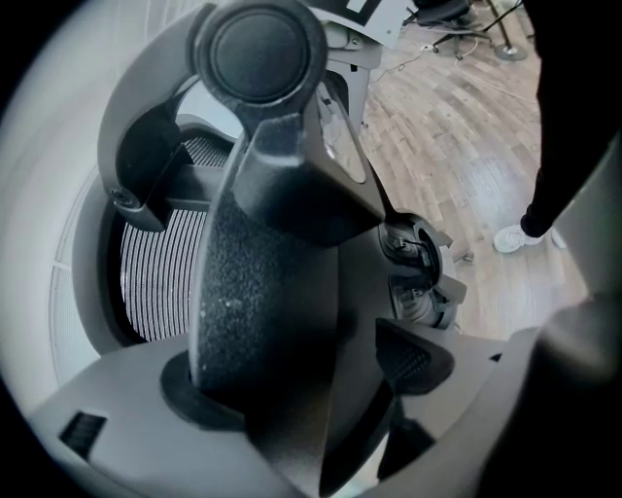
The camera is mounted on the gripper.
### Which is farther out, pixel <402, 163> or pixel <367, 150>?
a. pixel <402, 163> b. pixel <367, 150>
b.

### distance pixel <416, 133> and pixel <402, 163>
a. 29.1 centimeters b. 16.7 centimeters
a.

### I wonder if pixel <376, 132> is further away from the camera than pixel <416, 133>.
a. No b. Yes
b.

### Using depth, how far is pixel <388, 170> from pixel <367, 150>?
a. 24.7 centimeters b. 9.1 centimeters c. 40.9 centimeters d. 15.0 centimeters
c.

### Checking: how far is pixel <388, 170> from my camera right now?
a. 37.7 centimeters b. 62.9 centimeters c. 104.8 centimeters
c.

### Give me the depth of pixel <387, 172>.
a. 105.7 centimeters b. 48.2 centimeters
a.

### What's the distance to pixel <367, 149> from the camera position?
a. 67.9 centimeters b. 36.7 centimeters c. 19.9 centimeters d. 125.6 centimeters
d.

